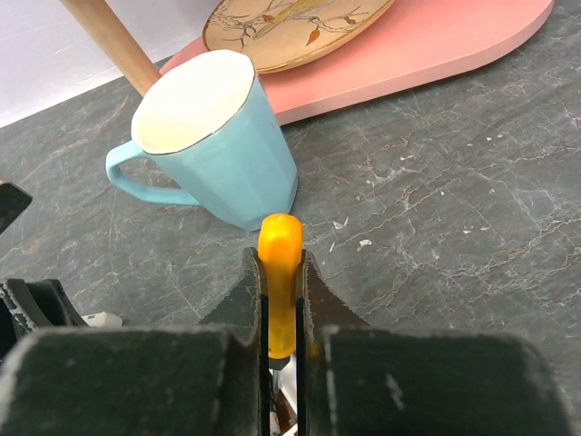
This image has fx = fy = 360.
Prompt: Where along the depth axis is point (363, 267), counting from the camera?
[A] 0.468 m [B] 0.236 m
Response: [B]

Prompt: how far is point (260, 287) from point (363, 267) in real life
[A] 0.138 m [B] 0.097 m
Response: [A]

Prompt: Give me the direct distance from point (405, 150) to point (241, 140).
[A] 0.417 m [B] 0.139 m [C] 0.241 m
Response: [B]

Prompt: Say the depth of point (71, 24).
[A] 0.930 m [B] 1.841 m [C] 0.237 m [D] 0.469 m
Response: [D]

Prompt: Estimate the distance from the camera to point (93, 48).
[A] 0.338 m [B] 0.730 m [C] 0.496 m
Response: [C]

